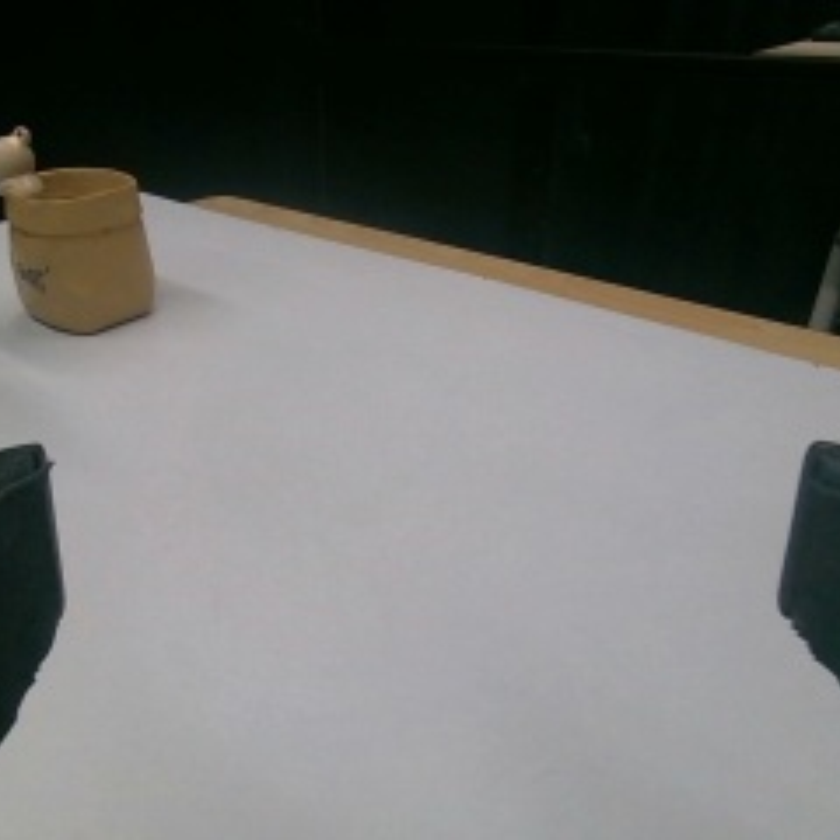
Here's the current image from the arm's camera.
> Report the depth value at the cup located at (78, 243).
The cup located at (78, 243) sits about 407 millimeters away.
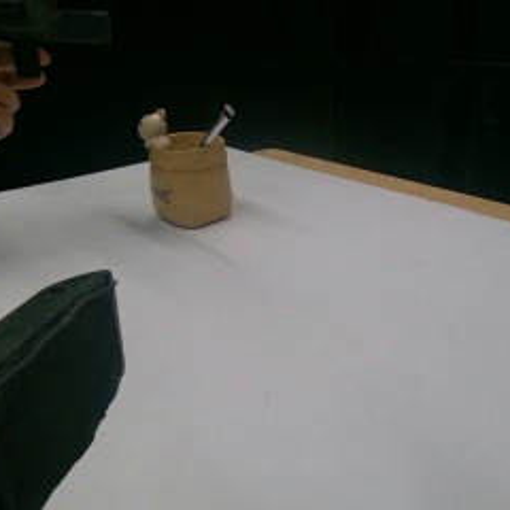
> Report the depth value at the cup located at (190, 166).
The cup located at (190, 166) sits about 420 millimeters away.
